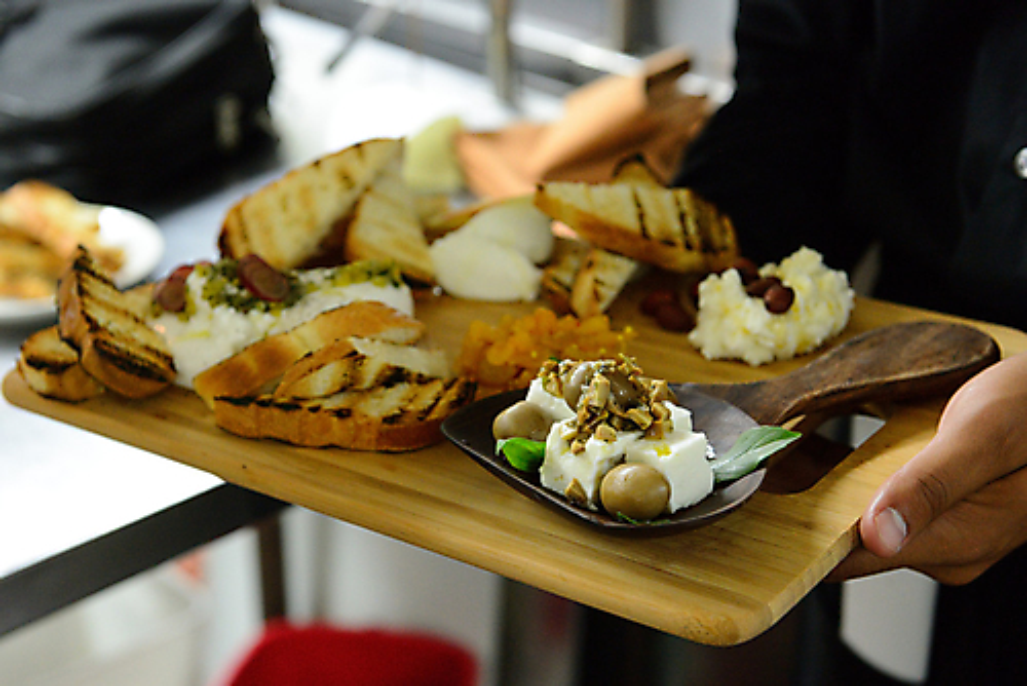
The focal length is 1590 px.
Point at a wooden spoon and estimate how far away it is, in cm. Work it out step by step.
Pixel: (767, 403)
Opposite edges: (500, 477), (997, 346)
Span in the image = sqrt((997 - 500)**2 + (477 - 346)**2) = 514 px
True span ~ 22.1 cm
Distance = focal length * true span / span in the image = 1590 * 22.1 / 514 = 68.4 cm
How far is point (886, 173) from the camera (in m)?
0.827
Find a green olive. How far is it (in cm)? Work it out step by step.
Pixel: (635, 491)
Opposite edges: (600, 485), (668, 498)
Span in the image = sqrt((668 - 600)**2 + (498 - 485)**2) = 69 px
True span ~ 2.5 cm
Distance = focal length * true span / span in the image = 1590 * 2.5 / 69 = 57.6 cm
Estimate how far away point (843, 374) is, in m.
0.688
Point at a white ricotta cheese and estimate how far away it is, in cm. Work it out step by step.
Pixel: (255, 325)
Opposite edges: (167, 339), (407, 286)
Span in the image = sqrt((407 - 167)**2 + (339 - 286)**2) = 246 px
True span ~ 11.1 cm
Distance = focal length * true span / span in the image = 1590 * 11.1 / 246 = 71.7 cm
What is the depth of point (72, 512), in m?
0.683
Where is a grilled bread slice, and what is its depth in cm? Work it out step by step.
Pixel: (352, 415)
Opposite edges: (216, 424), (471, 399)
Span in the image = sqrt((471 - 216)**2 + (424 - 399)**2) = 256 px
True span ~ 10.7 cm
Distance = focal length * true span / span in the image = 1590 * 10.7 / 256 = 66.5 cm
